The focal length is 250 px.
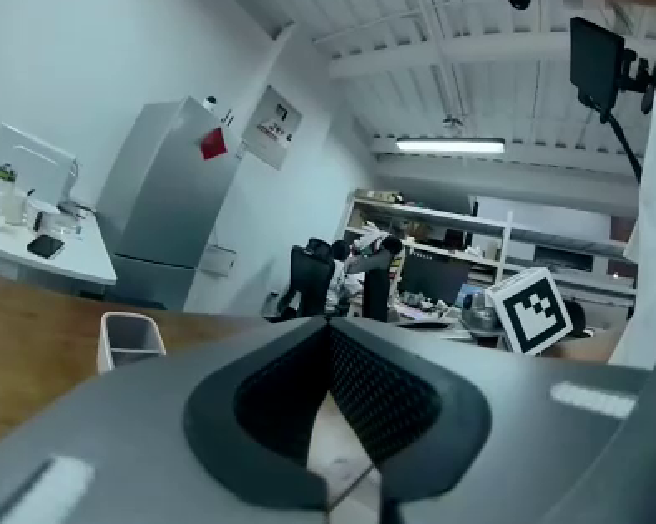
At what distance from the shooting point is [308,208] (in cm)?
279.4

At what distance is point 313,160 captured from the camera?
2.35 m

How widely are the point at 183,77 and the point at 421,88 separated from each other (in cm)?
227.0

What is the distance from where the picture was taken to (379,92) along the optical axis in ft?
7.87

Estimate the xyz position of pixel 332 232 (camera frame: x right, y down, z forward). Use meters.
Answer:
(0.068, -0.390, 3.380)

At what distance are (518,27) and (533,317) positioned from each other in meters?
2.22

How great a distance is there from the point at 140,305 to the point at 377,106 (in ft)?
10.28

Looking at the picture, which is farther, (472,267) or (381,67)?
(472,267)

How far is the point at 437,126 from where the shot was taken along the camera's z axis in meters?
2.67

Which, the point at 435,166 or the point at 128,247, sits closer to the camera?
the point at 128,247

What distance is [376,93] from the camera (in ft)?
8.03

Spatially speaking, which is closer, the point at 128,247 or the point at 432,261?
the point at 128,247

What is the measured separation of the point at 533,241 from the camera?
97.12 inches

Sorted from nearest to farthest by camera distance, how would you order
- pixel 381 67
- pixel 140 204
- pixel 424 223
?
1. pixel 140 204
2. pixel 381 67
3. pixel 424 223

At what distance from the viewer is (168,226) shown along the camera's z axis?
1.16 meters

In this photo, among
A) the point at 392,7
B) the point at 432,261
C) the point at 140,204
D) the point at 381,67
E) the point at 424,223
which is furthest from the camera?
the point at 424,223

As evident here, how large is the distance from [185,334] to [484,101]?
2.98 m

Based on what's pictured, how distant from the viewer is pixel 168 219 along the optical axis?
44.92 inches

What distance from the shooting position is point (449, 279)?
2.26 meters

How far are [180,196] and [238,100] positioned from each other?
1.13 m

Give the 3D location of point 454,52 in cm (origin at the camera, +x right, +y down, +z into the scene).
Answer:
(99.9, -154.1, 134.7)

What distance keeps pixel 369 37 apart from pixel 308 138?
1132 millimetres

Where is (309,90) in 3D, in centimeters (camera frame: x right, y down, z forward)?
(-17.6, -162.4, 200.2)
